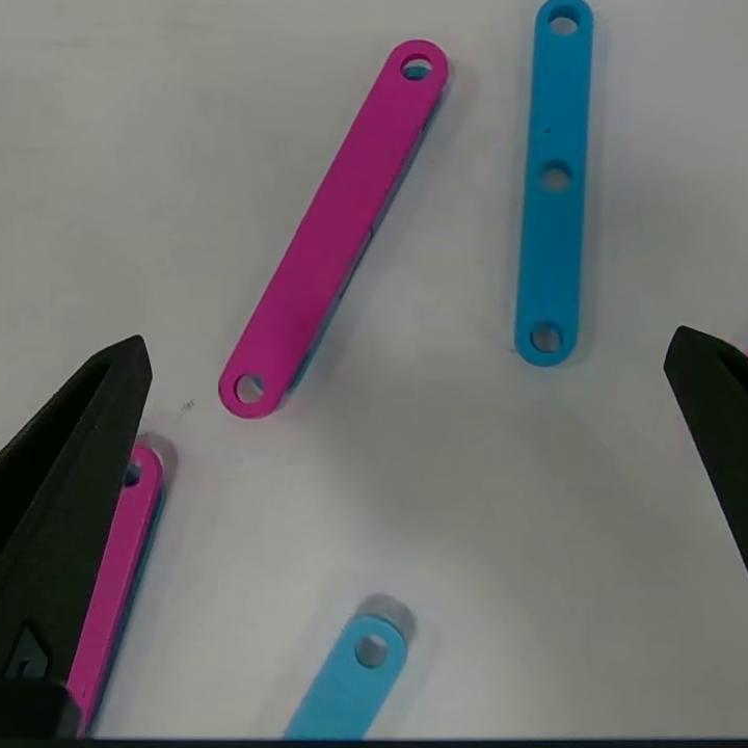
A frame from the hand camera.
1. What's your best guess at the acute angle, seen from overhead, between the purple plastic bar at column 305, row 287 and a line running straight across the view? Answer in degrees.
63
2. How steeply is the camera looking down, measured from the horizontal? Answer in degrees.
81
